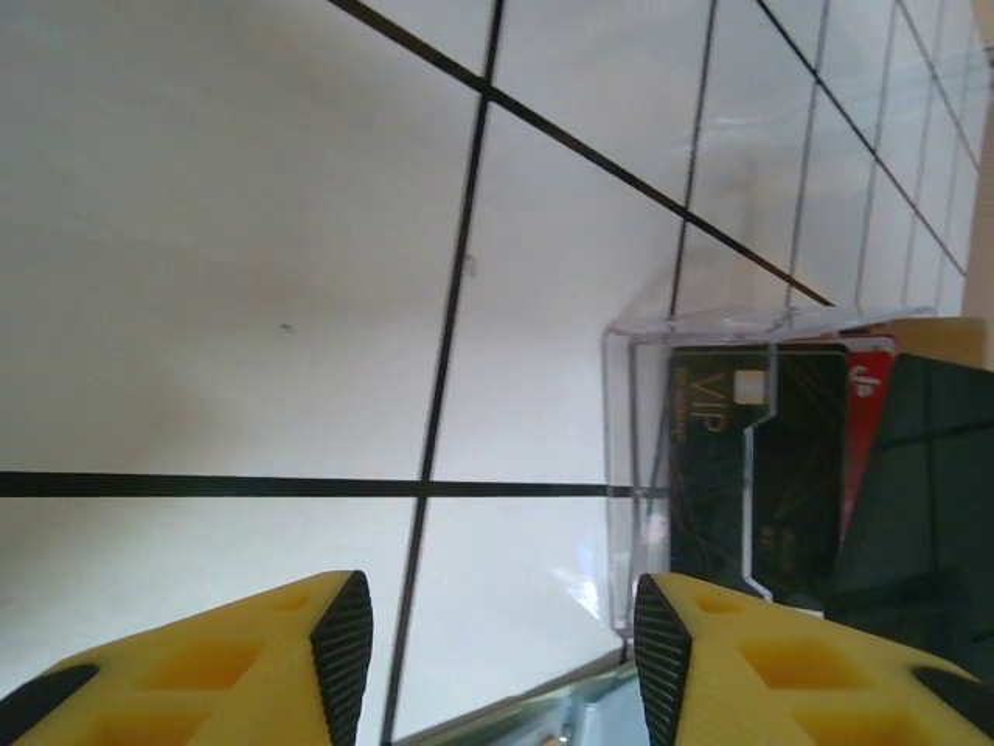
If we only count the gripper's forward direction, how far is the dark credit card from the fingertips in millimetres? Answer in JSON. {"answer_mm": 101}
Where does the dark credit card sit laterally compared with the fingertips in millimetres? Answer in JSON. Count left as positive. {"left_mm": -83}
